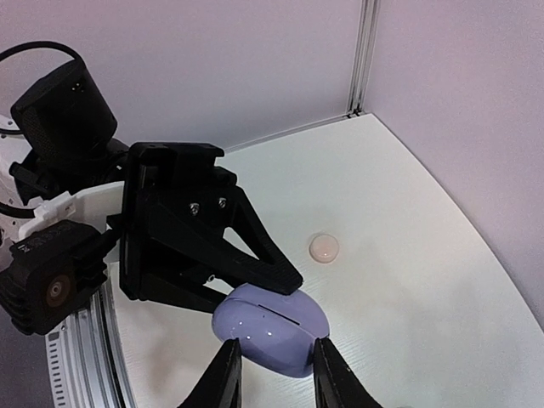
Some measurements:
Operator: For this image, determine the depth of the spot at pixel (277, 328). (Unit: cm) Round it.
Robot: 11
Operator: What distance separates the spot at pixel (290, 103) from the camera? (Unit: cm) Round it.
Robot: 70
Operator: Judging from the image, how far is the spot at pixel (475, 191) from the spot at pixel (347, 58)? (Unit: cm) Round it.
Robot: 44
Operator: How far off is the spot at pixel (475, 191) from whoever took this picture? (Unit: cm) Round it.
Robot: 48
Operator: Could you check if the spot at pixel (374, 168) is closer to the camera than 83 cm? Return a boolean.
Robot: True
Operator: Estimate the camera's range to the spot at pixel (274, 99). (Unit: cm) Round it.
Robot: 67
